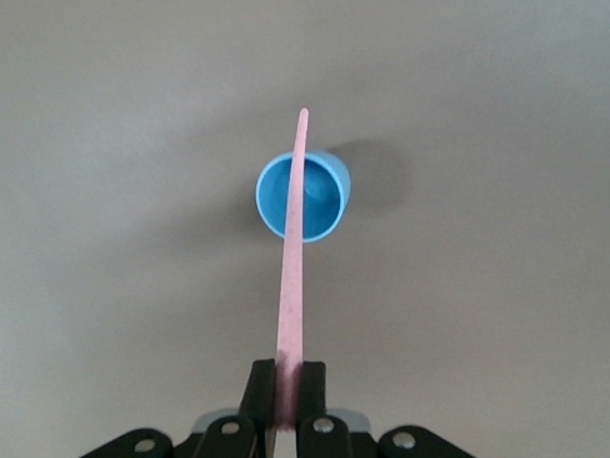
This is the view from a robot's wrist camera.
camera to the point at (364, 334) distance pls ~55.5 centimeters
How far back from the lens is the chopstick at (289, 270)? ~19.5 centimeters
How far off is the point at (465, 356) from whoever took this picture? ~53.1 centimeters
